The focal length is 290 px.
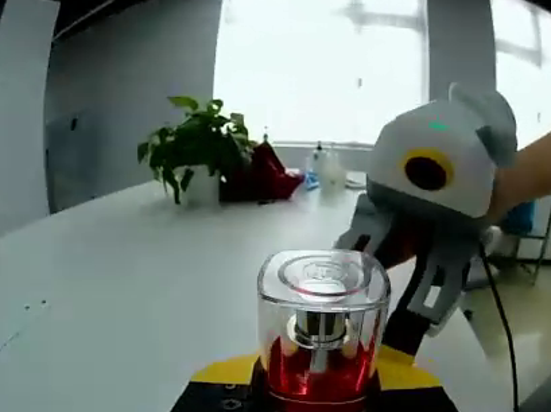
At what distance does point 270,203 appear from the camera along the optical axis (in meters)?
0.892

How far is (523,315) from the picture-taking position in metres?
1.286

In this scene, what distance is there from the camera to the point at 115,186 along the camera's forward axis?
2.700m

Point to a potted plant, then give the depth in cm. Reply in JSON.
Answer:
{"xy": [191, 146], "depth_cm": 79.7}

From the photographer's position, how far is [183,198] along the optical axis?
0.871 metres

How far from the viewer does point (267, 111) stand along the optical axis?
232.8cm

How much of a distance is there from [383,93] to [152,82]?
2090mm

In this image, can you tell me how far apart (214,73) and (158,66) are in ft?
2.056

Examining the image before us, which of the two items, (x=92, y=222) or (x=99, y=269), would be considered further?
(x=92, y=222)

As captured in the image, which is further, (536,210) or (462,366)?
(536,210)

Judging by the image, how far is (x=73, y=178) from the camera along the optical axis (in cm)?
277.4

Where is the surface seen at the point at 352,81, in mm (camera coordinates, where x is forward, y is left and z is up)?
(2122, -592, 1031)

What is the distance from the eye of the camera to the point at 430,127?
0.125 meters

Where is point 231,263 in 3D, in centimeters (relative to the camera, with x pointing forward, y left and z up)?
(47.3, 7.6, -9.5)

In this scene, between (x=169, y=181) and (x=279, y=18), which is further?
(x=279, y=18)

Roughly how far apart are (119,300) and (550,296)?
8.819ft

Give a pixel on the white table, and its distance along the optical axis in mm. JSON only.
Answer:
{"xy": [81, 302], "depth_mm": 333}

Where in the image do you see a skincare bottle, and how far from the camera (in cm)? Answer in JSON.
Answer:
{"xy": [322, 354], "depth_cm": 7.1}

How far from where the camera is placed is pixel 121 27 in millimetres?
2340

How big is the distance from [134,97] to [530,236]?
3.798 meters
